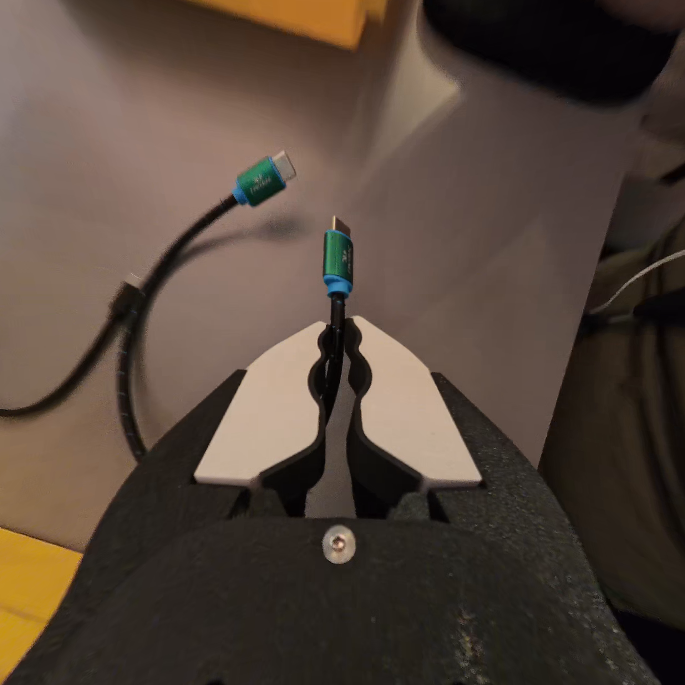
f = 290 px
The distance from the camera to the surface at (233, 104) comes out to 21.5 cm.
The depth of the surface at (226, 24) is 21.9 cm.
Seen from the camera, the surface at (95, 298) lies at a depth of 20.5 cm.
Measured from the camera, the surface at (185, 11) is 21.9 cm away.
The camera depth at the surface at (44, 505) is 19.4 cm.
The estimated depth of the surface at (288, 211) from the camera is 21.1 cm.
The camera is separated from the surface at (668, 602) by 21.4 cm.
